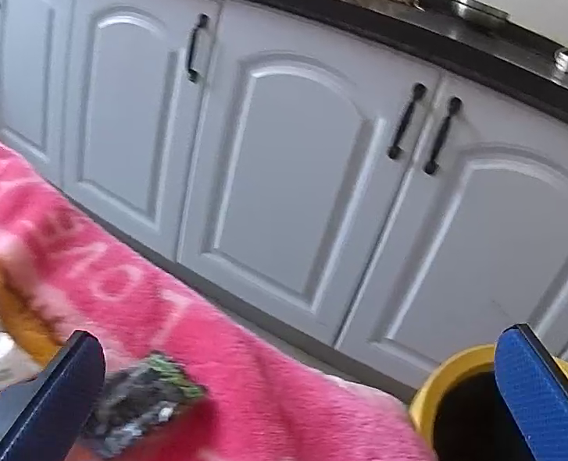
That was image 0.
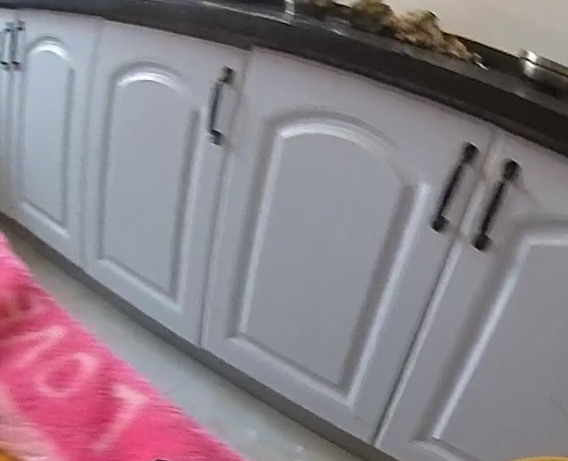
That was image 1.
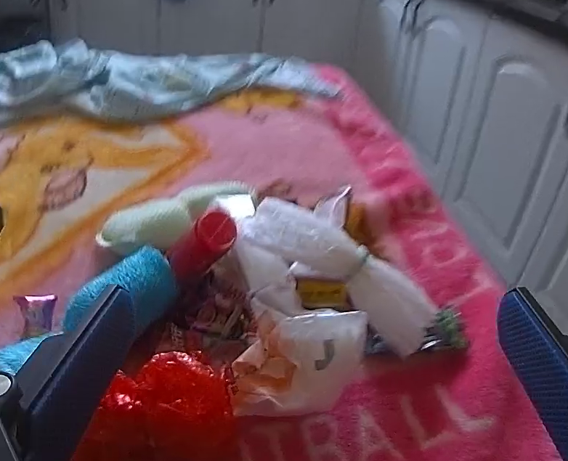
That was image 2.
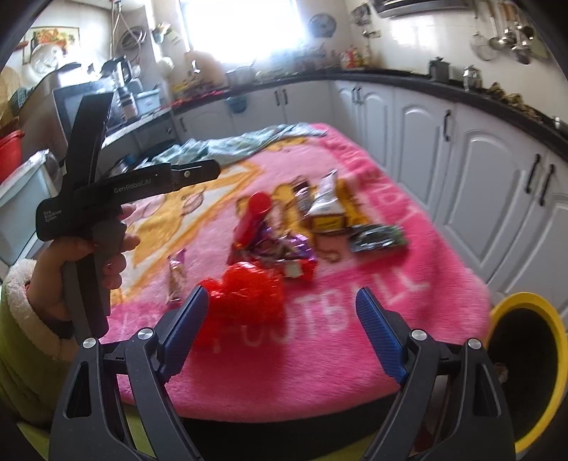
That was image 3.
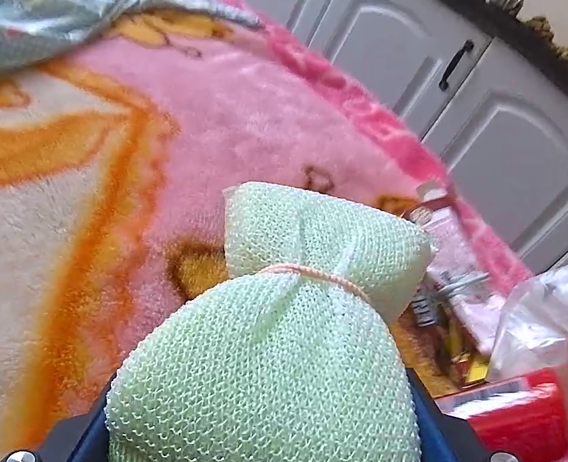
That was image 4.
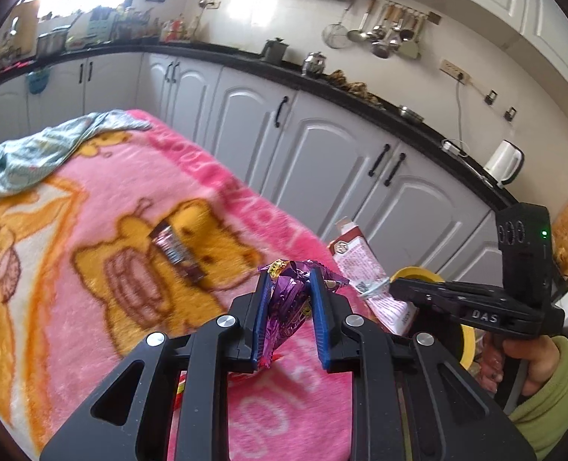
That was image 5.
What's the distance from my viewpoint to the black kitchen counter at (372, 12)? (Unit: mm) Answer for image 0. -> 647 millimeters
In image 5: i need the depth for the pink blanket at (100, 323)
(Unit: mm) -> 151 millimeters
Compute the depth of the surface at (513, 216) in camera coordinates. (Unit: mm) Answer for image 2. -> 981 millimeters
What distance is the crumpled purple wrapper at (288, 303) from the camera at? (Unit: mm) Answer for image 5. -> 108 millimeters
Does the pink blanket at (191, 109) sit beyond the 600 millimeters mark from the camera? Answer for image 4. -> Nope
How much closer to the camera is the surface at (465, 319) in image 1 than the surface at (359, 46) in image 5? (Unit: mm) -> 236 millimeters
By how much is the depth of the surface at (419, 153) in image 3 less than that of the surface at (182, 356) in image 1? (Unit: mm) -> 313 millimeters
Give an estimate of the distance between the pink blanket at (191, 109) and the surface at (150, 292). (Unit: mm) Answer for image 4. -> 153 millimeters
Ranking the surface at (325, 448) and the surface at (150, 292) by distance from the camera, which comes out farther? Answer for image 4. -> The surface at (150, 292)
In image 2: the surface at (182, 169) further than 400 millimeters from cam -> Yep
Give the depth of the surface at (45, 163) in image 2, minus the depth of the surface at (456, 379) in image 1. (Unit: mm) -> -260 millimeters
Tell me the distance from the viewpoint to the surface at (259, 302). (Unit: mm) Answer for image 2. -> 271 millimeters
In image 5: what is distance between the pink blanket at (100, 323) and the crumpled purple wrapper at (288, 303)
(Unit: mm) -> 186 millimeters
